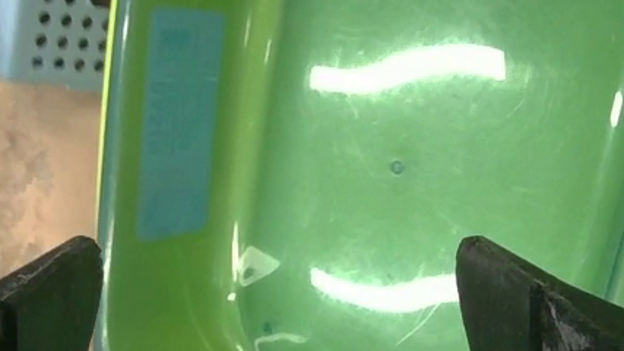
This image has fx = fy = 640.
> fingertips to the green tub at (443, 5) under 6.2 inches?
No.
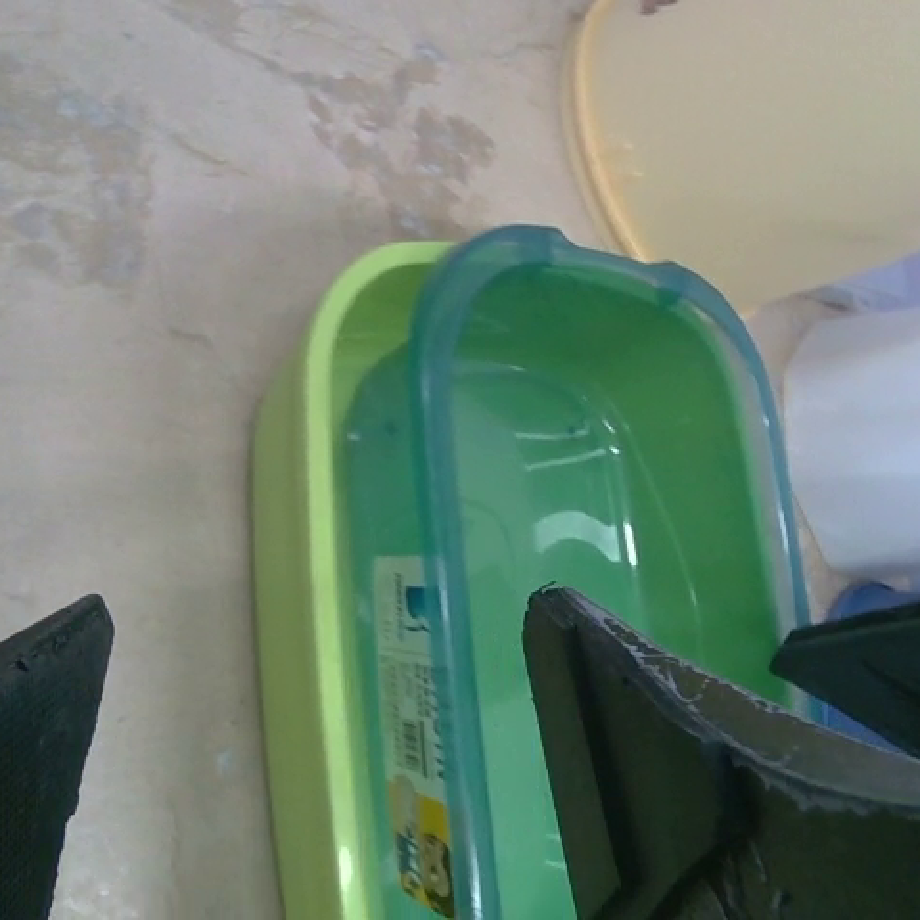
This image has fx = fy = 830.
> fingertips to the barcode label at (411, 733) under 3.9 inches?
No.
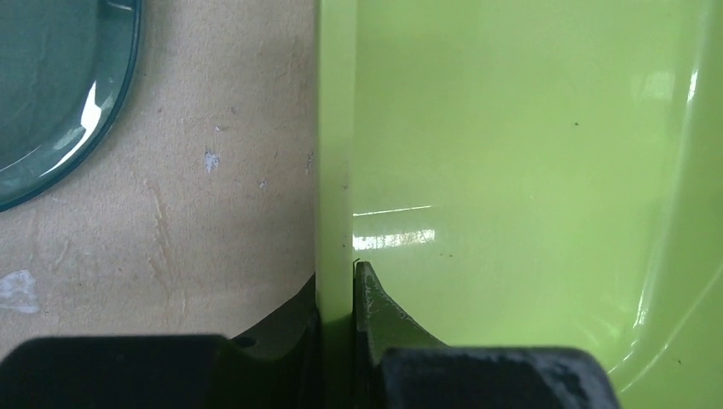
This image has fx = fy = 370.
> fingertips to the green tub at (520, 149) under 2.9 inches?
No.
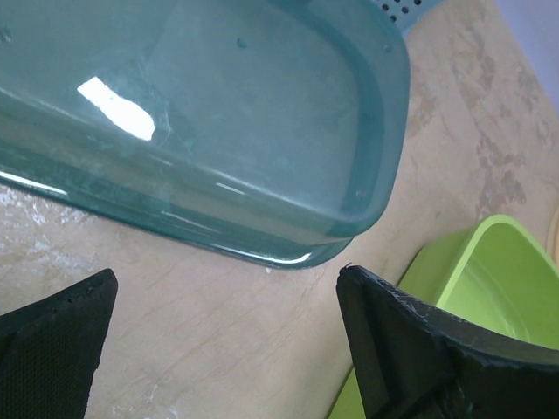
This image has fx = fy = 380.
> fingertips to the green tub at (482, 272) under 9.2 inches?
No.
